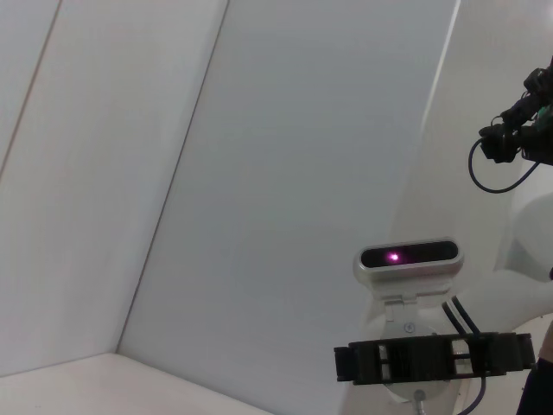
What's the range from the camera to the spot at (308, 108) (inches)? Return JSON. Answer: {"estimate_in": 36.1}
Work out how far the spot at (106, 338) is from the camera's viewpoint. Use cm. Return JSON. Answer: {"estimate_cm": 86.1}
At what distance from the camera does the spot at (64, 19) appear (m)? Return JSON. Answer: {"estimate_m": 0.595}
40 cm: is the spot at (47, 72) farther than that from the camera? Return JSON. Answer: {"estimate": true}
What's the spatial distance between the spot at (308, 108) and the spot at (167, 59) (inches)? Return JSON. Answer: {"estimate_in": 9.9}
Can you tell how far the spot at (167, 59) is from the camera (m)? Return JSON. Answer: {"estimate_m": 0.829}
